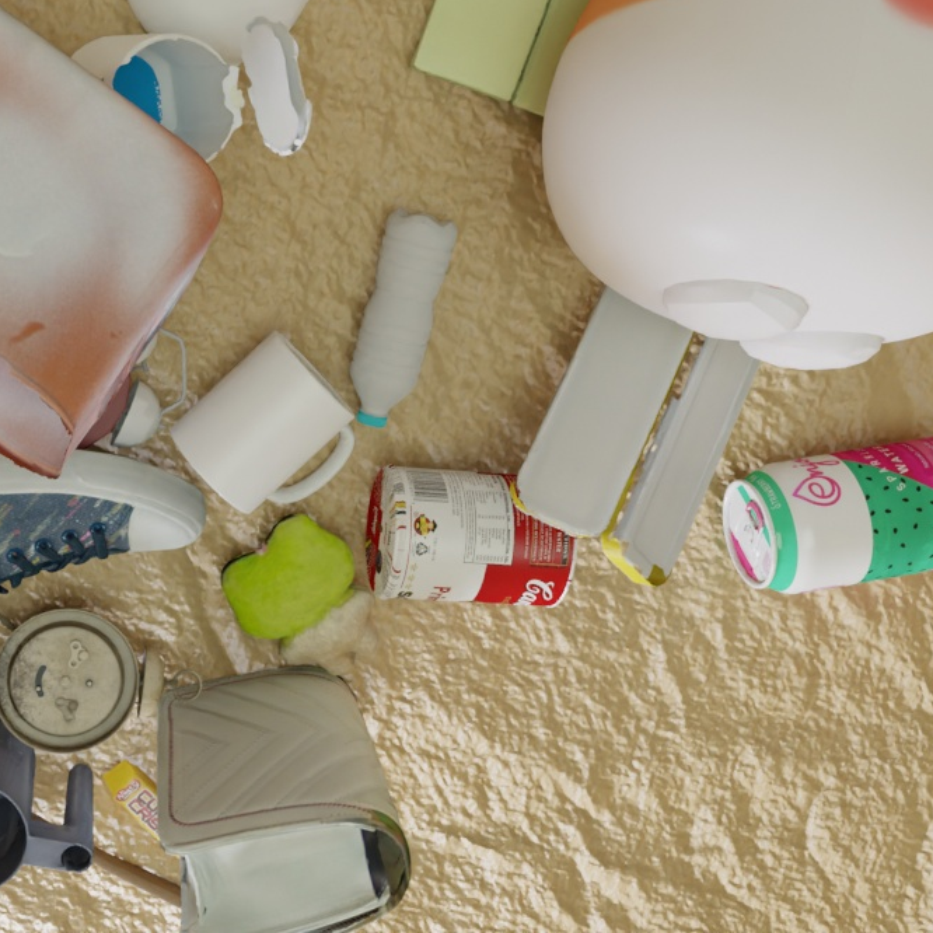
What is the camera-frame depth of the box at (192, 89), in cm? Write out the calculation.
Edges: (78, 65), (297, 41)
Actual size across the line of sight ~ 12.0 cm
Apparent size = sqrt((297 - 78)**2 + (65 - 41)**2) = 220 px
Focal length ~ 1290 px
Depth = focal length * actual size / apparent size = 1290 * 12.0 / 220 = 70.4 cm
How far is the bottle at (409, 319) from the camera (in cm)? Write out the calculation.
Edges: (425, 215), (371, 426)
Actual size across the line of sight ~ 13.8 cm
Apparent size = sqrt((425 - 371)**2 + (426 - 215)**2) = 218 px
Depth = focal length * actual size / apparent size = 1290 * 13.8 / 218 = 81.7 cm
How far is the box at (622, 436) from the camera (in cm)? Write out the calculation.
Edges: (734, 341), (625, 575)
Actual size across the line of sight ~ 16.3 cm
Apparent size = sqrt((734 - 625)**2 + (575 - 341)**2) = 258 px
Depth = focal length * actual size / apparent size = 1290 * 16.3 / 258 = 81.5 cm
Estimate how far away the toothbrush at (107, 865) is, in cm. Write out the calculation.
Edges: (31, 819), (181, 895)
Actual size across the line of sight ~ 11.9 cm
Apparent size = sqrt((181 - 31)**2 + (895 - 819)**2) = 168 px
Depth = focal length * actual size / apparent size = 1290 * 11.9 / 168 = 91.4 cm
